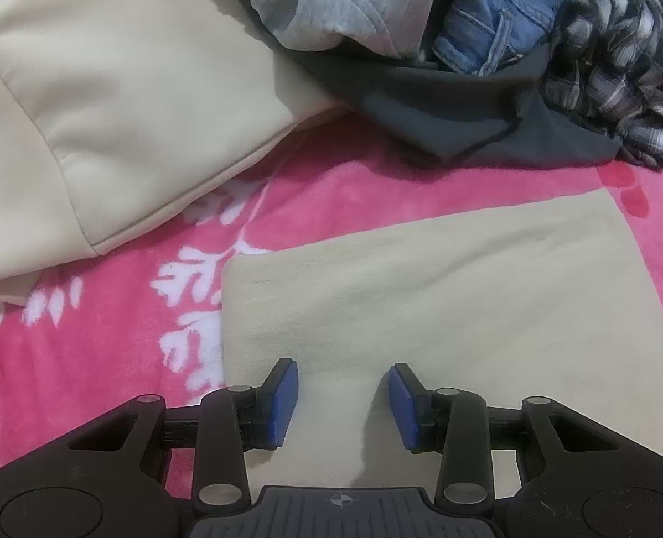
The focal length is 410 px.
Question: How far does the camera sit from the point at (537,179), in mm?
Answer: Maybe 249 mm.

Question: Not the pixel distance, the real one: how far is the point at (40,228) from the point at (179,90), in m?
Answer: The distance is about 0.104 m.

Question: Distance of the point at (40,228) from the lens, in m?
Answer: Looks like 0.180 m.

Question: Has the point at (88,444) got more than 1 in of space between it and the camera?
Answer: Yes

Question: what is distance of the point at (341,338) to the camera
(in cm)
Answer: Looks like 15.3 cm.

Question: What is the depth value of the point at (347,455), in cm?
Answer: It's about 13.4 cm away.

